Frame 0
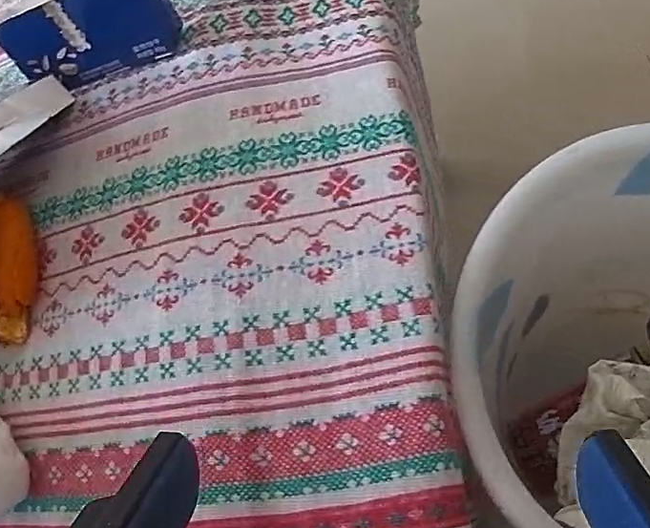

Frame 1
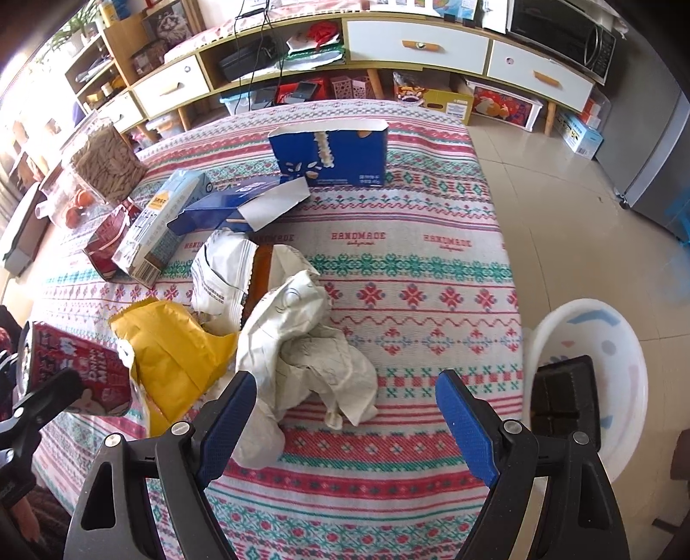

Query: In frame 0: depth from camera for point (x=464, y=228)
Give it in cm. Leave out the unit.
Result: 55.9
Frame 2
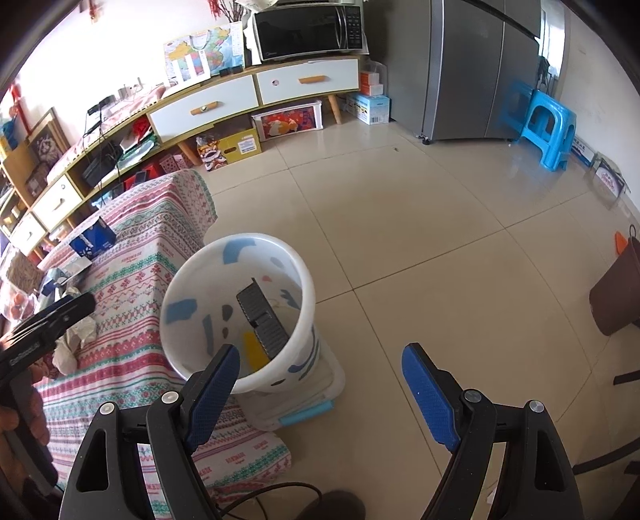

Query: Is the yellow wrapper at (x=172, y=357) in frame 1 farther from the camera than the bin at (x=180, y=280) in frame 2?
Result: no
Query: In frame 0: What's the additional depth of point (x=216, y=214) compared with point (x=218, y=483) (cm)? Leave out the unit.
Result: 4.9
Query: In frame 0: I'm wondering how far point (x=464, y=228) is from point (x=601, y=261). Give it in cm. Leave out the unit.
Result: 27.3
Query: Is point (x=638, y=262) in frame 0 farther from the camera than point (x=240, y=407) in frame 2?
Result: no
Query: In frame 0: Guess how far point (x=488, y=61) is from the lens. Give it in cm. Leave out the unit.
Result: 64.4
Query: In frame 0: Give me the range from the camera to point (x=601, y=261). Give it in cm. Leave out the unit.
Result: 28.8
